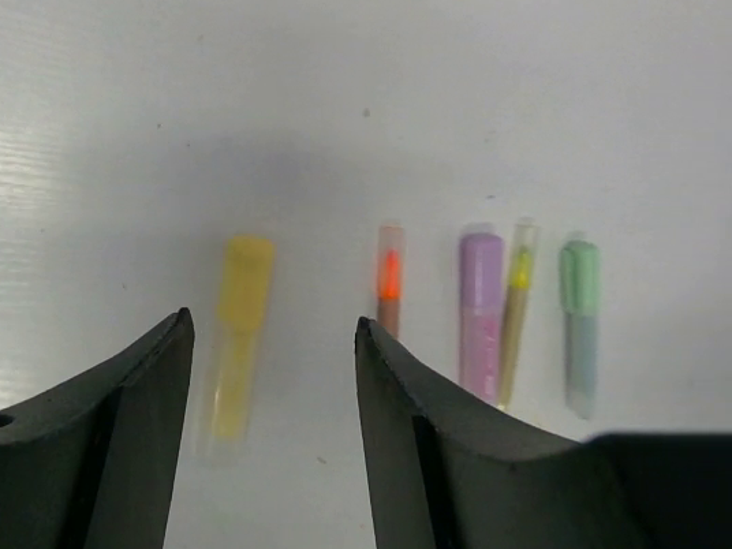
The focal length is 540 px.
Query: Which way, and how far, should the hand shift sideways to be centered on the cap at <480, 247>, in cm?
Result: 10.8 cm to the right, approximately.
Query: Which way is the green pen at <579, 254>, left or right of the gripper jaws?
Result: Going by the photo, right.
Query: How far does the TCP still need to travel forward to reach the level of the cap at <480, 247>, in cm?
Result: The cap at <480, 247>: 12.1 cm.
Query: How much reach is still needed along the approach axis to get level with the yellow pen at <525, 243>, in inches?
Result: 5.7 in in the pointing direction.
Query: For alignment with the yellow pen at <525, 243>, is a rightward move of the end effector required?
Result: yes
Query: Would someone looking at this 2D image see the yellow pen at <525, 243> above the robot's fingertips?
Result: Yes.
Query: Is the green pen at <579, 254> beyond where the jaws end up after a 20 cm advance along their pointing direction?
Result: no
